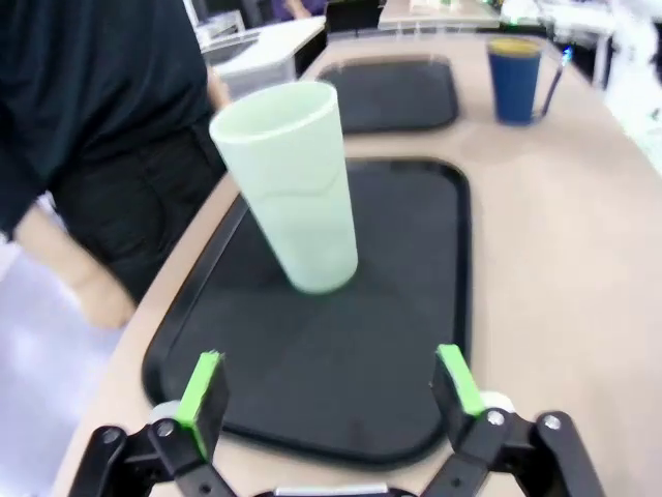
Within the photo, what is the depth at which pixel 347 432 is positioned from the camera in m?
0.234

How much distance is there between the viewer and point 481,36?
2.658 ft

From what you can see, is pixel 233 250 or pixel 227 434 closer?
pixel 227 434

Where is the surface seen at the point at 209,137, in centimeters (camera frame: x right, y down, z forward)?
(-17.8, -17.2, 51.4)

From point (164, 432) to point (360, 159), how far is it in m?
0.405

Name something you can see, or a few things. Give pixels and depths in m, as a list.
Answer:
- person (94, 93): 0.341 m
- pale worktop (579, 269): 0.280 m

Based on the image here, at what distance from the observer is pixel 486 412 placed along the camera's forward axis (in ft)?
0.315

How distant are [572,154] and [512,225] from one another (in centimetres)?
17.3

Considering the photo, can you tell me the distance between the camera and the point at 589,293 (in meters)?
0.262

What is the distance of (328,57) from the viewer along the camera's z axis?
0.844 meters

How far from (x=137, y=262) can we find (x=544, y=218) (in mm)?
497

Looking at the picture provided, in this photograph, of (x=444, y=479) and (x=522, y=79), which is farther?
(x=522, y=79)

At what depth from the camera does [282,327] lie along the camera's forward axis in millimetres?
306

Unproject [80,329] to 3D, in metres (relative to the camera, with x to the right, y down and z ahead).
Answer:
(-1.228, 0.368, 1.528)

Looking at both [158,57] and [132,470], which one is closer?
[132,470]

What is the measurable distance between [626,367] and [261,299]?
12.33 inches

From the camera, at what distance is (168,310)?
331 millimetres

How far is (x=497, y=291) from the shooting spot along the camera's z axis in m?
0.288
